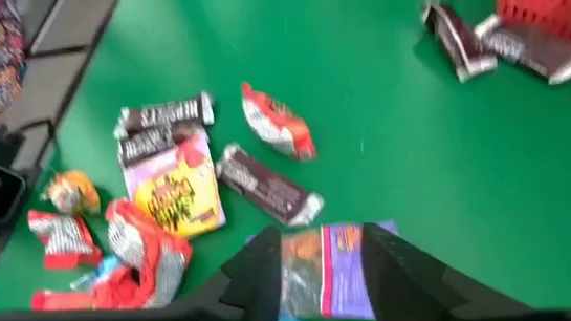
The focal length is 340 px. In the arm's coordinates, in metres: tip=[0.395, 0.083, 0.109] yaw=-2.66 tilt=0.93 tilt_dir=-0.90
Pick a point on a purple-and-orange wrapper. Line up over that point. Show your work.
Purple-and-orange wrapper: pixel (327, 261)
Where the gripper would land: (345, 302)
Offset right in the picture ≈ -0.008 m
Offset up in the picture ≈ 0.021 m
Picture right, in the arm's axes = (cos(yaw), sin(yaw)) = (cos(-2.66), sin(-2.66)) = (-0.886, -0.463)
Picture up, in the arm's axes = (-sin(yaw), cos(yaw)) = (0.463, -0.886)
Move = offset right × picture right + offset up × picture up = -0.008 × (-0.886, -0.463) + 0.021 × (0.463, -0.886) = (0.017, -0.015) m
Target = tip + move = (0.395, 0.083) + (0.017, -0.015) = (0.412, 0.068) m
Distance to move = √(0.017² + (-0.015)²) = 0.023 m
Lined up to begin with (within 0.02 m)? 0.023 ≥ 0.02, so no
